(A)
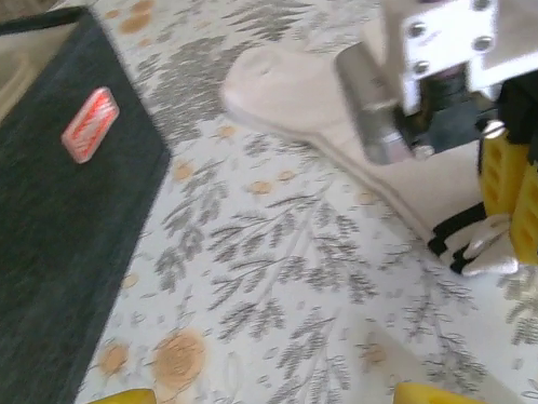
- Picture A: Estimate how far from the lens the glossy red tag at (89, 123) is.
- 22.7 cm
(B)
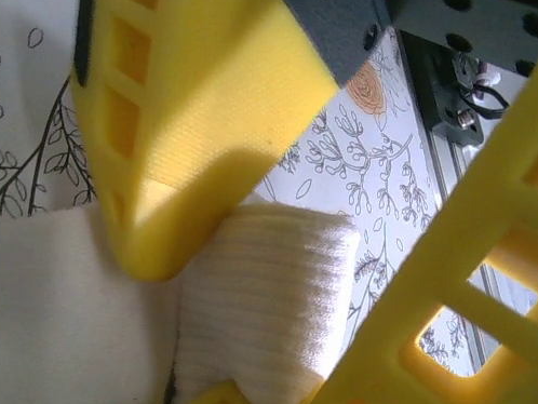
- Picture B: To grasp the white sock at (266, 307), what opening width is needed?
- 3.9 cm
